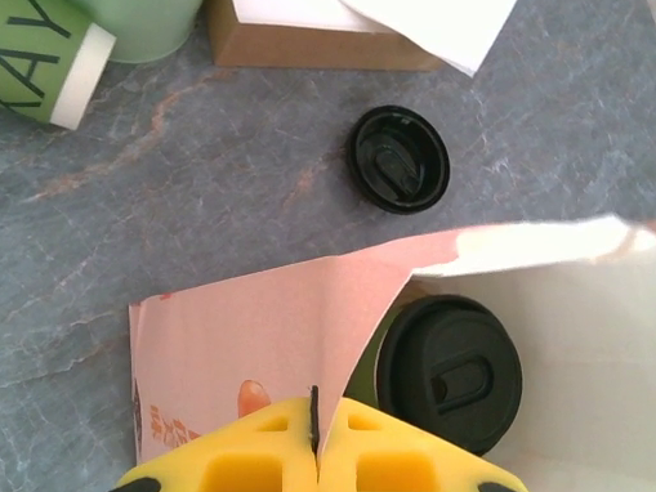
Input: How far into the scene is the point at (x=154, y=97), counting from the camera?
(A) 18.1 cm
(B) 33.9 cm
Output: B
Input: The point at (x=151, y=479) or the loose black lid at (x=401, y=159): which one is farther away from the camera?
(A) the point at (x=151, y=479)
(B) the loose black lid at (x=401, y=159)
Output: B
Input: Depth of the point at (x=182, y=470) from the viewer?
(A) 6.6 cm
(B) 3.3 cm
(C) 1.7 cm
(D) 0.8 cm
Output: A
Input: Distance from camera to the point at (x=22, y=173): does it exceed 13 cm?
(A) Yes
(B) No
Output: A
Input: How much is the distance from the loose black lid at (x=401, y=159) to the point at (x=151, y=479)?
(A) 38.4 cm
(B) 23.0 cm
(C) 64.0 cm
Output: A
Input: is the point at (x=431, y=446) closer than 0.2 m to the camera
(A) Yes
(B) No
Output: A
